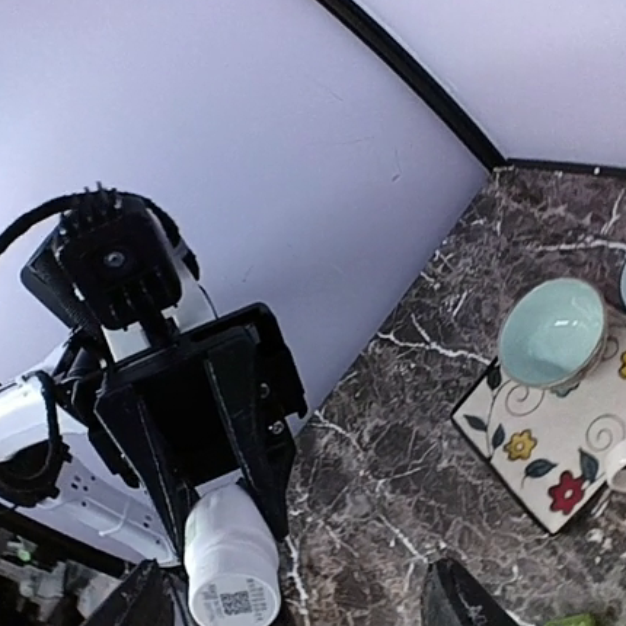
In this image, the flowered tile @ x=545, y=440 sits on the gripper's right.
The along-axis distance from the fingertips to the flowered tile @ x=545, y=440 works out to 28.8 cm.
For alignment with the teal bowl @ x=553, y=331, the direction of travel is right.
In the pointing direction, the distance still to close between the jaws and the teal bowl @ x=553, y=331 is 35.1 cm.
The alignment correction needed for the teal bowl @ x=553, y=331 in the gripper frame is 25.7 cm right and 10.9 cm down.
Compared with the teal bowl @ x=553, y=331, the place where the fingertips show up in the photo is lower.
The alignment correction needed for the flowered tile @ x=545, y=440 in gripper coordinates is 24.1 cm right and 19.7 cm down.
